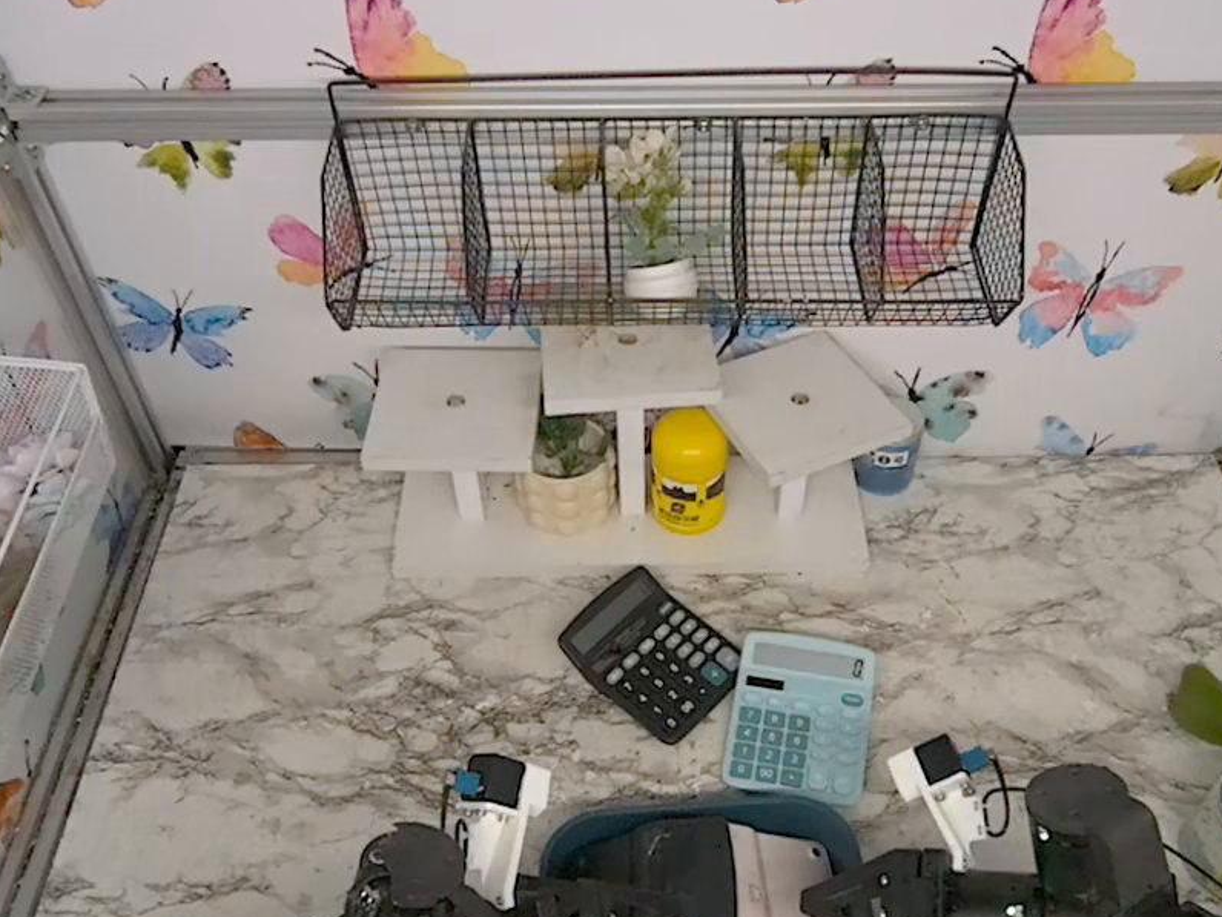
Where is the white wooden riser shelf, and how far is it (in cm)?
(458, 496), 114.0 cm
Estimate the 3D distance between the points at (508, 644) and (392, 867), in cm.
47.3
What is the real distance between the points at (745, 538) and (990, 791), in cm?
44.1
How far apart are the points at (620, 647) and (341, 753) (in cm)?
26.2
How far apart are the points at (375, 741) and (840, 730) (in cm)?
40.7
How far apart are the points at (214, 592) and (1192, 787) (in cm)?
91.2
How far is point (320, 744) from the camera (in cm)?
101.5
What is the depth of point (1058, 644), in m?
1.086
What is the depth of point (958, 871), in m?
0.736
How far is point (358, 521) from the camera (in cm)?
118.1
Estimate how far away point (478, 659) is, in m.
1.070
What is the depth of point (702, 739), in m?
1.013
